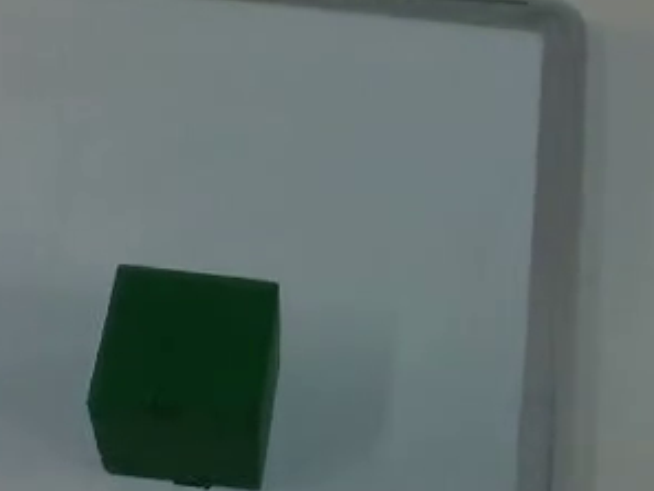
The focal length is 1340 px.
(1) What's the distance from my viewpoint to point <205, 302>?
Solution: 397 mm
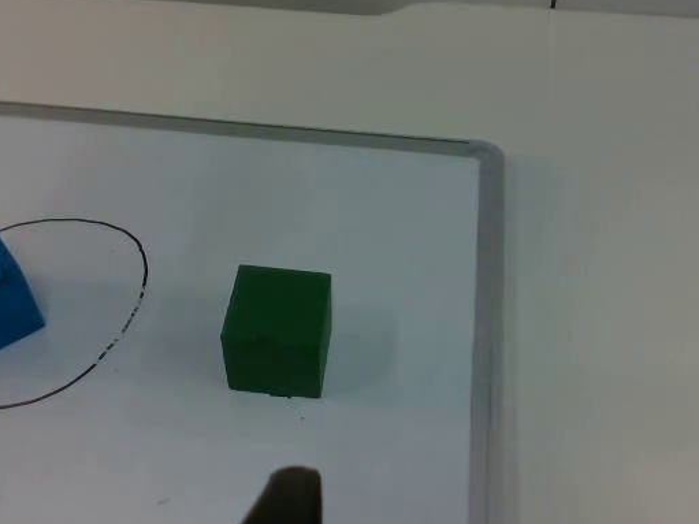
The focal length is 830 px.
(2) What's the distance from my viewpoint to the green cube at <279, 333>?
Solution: 410 mm
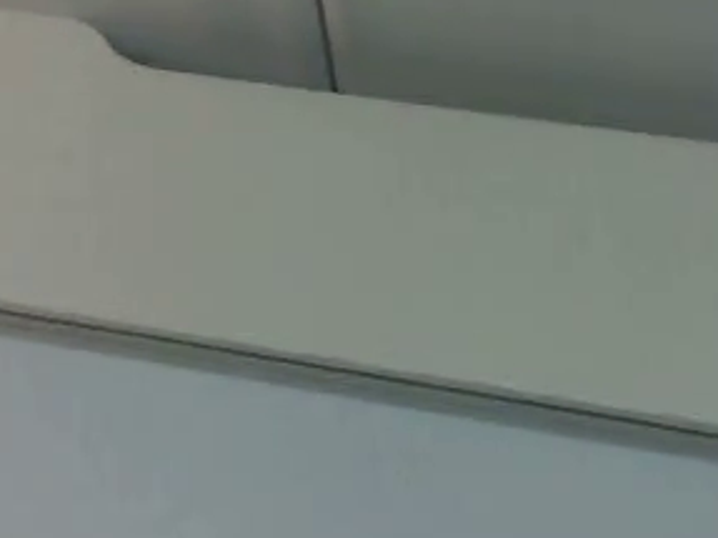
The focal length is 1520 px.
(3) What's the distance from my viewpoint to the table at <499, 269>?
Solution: 635 mm
